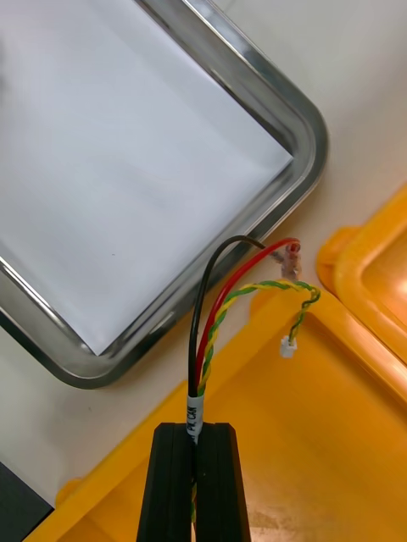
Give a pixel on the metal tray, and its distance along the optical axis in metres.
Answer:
(298, 118), 0.206 metres

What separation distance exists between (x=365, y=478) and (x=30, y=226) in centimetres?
33.7

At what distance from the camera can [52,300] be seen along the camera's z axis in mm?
269

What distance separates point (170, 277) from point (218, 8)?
176mm

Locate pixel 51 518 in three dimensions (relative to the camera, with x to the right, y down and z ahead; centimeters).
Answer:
(-9.8, 16.7, 22.3)

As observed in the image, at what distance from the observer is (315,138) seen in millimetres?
205

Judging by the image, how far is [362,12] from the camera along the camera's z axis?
223 millimetres

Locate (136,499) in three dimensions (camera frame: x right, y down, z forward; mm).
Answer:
(-52, 199, 288)

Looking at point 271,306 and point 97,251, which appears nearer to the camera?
point 271,306

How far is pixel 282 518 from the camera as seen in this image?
0.279 metres

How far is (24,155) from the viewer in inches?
9.95

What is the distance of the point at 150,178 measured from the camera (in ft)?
0.811

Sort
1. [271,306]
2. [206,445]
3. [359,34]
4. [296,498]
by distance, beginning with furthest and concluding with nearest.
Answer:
[296,498]
[359,34]
[271,306]
[206,445]

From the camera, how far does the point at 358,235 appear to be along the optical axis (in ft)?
0.589

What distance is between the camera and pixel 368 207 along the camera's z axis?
24.1 centimetres

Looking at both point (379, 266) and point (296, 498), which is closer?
point (379, 266)

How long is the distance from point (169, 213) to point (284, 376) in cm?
15.4

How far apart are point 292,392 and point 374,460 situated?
88 millimetres
